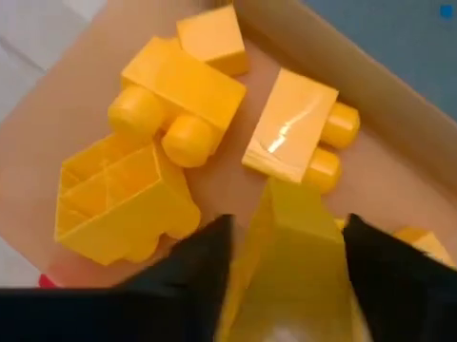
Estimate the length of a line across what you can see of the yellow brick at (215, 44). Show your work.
True span ≈ 3.6 cm
Edge pixels: (187, 52), (240, 38)
Apparent span = √((240 - 187)² + (52 - 38)²) = 55 px
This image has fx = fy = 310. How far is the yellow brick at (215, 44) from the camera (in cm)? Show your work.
Distance = focal length · true span / apparent span = 310 · 3.6 / 55 = 20.3 cm
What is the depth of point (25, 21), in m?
0.243
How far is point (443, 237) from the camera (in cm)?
21.4
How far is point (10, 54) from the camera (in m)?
0.241
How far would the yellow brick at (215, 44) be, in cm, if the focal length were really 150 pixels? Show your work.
Distance = focal length · true span / apparent span = 150 · 3.6 / 55 = 9.8 cm
